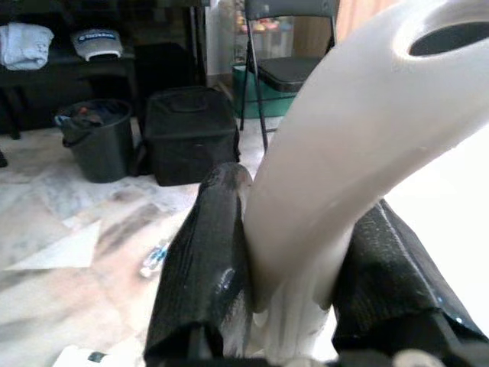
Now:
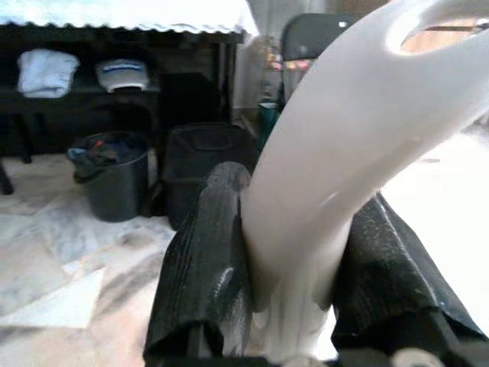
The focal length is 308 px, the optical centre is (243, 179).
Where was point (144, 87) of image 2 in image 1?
[119, 54]
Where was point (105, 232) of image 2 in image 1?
[97, 192]
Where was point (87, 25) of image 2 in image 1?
out of view
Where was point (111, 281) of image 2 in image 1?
[107, 230]
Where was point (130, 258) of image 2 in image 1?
[122, 210]
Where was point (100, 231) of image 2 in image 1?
[92, 191]
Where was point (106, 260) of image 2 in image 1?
[101, 214]
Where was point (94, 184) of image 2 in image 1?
[82, 146]
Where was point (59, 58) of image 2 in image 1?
[34, 30]
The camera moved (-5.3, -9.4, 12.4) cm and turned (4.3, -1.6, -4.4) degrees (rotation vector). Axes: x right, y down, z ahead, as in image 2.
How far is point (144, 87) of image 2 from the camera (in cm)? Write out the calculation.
Same point in image 1: (119, 54)
Lens distortion: small
Corrected for the turn = (119, 54) rotated by (-4.3, 1.6, 4.4) degrees = (141, 73)
Shift in y = 73 - 87 = -14 px
Pixels from centre = 73 - 179 = -106 px
Depth = (focal length × move down - pixels from centre × move ahead) / shift = (308 × (-9.4) - (-106) × 12.4) / (-14) = (-2895.2 - (-1314.4)) / (-14) = -1580.8 / (-14) = 112.9 cm
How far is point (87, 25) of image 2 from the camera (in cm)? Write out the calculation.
Same point in image 1: out of view, so can't triangulate
Depth ≈ 105.4 cm
